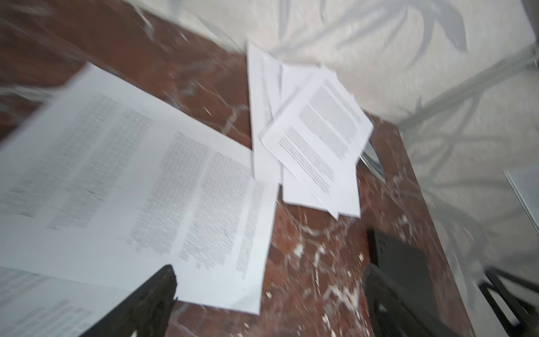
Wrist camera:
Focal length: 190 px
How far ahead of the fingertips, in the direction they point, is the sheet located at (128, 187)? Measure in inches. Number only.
4.8
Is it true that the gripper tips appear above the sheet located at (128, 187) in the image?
no
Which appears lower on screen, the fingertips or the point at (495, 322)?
the point at (495, 322)
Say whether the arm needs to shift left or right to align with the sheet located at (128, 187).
left
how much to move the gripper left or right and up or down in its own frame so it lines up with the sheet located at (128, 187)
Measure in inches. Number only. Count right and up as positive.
(-6.2, -1.1)
